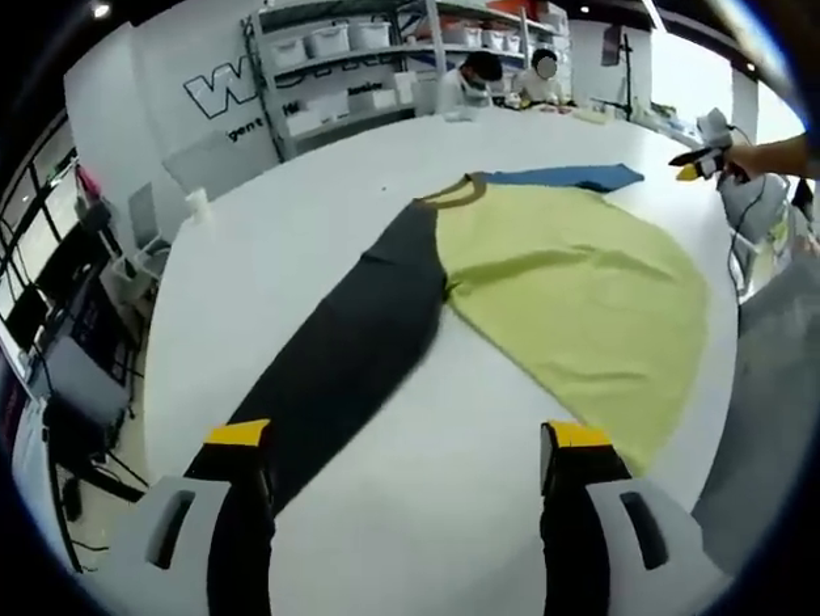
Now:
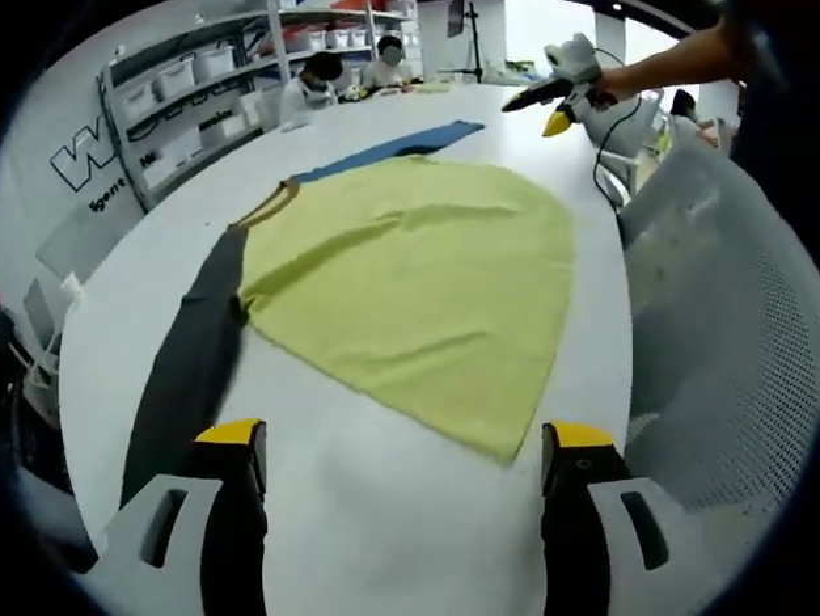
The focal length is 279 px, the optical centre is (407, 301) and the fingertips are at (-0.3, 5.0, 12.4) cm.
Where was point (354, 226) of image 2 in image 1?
[553, 247]
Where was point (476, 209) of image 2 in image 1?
[648, 266]
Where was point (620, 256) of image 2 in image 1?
[734, 343]
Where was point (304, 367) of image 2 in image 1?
[504, 360]
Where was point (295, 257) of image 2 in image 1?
[504, 259]
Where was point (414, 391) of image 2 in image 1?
[594, 408]
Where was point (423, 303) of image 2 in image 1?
[608, 337]
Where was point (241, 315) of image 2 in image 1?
[444, 294]
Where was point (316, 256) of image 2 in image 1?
[521, 264]
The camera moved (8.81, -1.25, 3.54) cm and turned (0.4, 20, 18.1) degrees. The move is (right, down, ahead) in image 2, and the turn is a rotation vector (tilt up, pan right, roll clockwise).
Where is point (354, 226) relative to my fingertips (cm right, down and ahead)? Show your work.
Match in image 1: (553, 247)
Lens distortion: too large to triangulate
Depth ≈ 27.7 cm
Right of the camera ≈ -5.5 cm
Down from the camera ≈ -7.8 cm
Offset = (right, down, depth) − fingertips = (-5.5, -7.8, 27.7) − (-0.3, 5.0, 12.4) = (-5.2, -12.8, 15.3) cm
If I closed now, would that point be between the fingertips? no
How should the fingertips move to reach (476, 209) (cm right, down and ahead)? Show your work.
Match in image 1: (648, 266)
Lens distortion: too large to triangulate
Depth ≈ 29.0 cm
Right of the camera ≈ 7.6 cm
Down from the camera ≈ -10.3 cm
Offset = (right, down, depth) − fingertips = (7.6, -10.3, 29.0) − (-0.3, 5.0, 12.4) = (7.9, -15.3, 16.6) cm
If I closed now, would that point be between the fingertips? no
